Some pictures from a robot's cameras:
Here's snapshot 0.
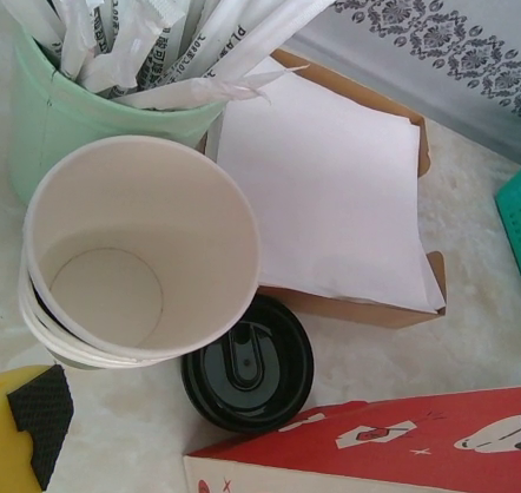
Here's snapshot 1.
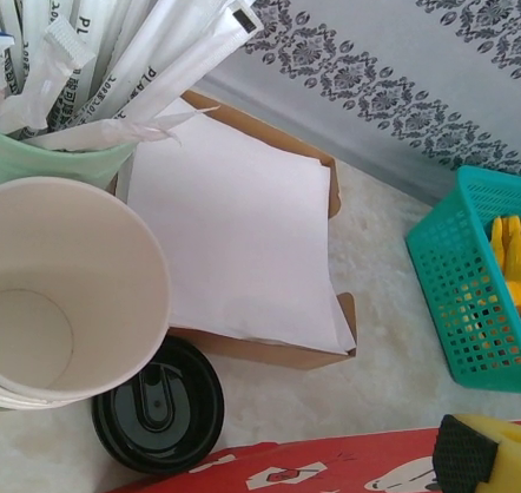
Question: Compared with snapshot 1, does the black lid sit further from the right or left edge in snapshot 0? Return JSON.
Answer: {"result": "left"}

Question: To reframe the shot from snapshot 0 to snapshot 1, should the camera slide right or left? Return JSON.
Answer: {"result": "right"}

